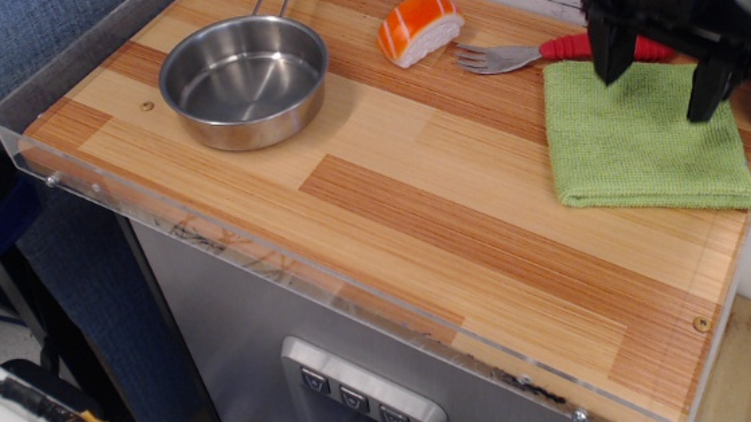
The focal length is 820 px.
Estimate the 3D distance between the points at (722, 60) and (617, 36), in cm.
6.3
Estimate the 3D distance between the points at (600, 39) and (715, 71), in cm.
6.7
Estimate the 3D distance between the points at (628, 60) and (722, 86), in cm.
7.6
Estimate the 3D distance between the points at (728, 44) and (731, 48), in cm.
0.3
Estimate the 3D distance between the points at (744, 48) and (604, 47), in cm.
7.4
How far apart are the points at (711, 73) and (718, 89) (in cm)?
1.0
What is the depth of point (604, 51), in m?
0.45
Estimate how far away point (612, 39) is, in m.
0.44
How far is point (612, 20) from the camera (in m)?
0.43
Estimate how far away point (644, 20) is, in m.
0.43
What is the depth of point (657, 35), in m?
0.42
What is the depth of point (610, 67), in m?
0.45
